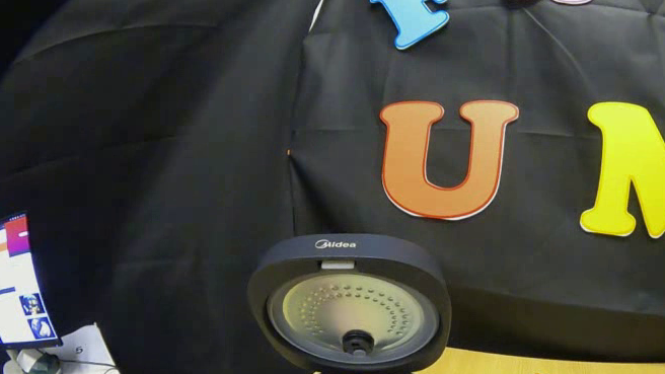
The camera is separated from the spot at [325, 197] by 84 cm.
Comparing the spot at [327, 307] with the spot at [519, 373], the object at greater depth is the spot at [519, 373].
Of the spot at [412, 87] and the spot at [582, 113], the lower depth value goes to the spot at [582, 113].
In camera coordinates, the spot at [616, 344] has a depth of 38 cm.
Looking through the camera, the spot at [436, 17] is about 69 cm away.
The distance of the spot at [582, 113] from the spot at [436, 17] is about 45 cm.
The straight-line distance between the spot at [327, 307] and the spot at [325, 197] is 52 cm.
